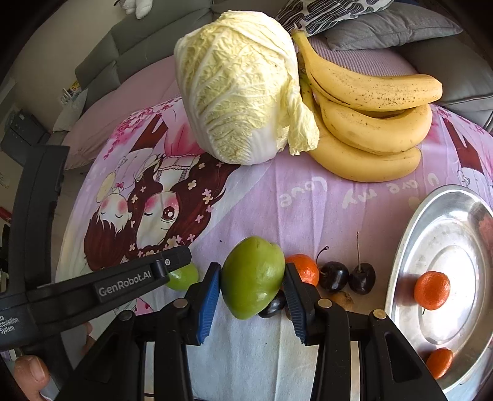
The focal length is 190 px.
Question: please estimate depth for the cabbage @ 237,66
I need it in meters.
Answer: 0.090 meters.

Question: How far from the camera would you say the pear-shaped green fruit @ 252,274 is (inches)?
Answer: 4.1 inches.

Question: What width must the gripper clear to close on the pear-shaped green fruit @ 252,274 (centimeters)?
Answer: 3.7 centimeters.

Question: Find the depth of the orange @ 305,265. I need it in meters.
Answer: 0.146 meters.

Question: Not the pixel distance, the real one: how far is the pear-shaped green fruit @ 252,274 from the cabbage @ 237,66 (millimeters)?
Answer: 128 millimeters.

